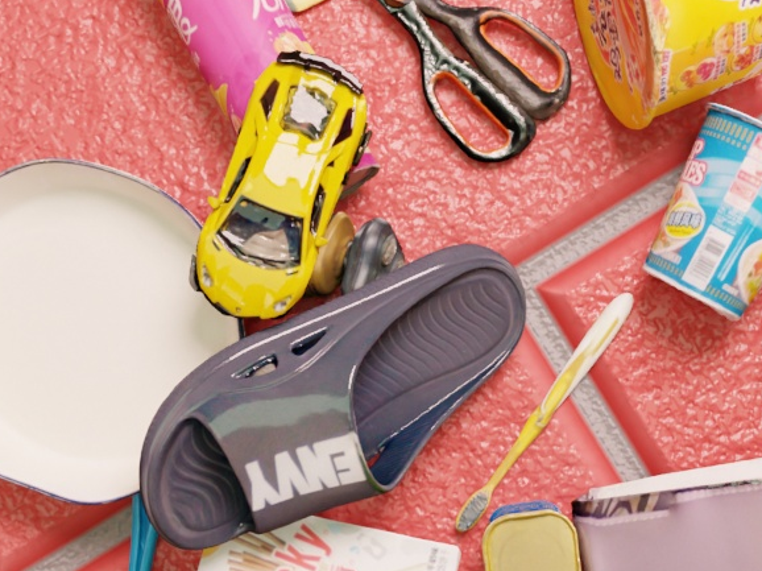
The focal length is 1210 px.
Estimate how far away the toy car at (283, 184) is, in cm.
68.7
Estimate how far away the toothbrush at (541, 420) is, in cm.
78.6
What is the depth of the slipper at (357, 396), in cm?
71.0
